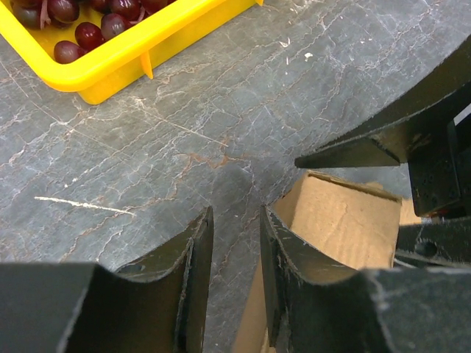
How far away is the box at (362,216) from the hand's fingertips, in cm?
6.3 centimetres
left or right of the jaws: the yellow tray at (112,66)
Left
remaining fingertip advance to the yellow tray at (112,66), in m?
0.082 metres
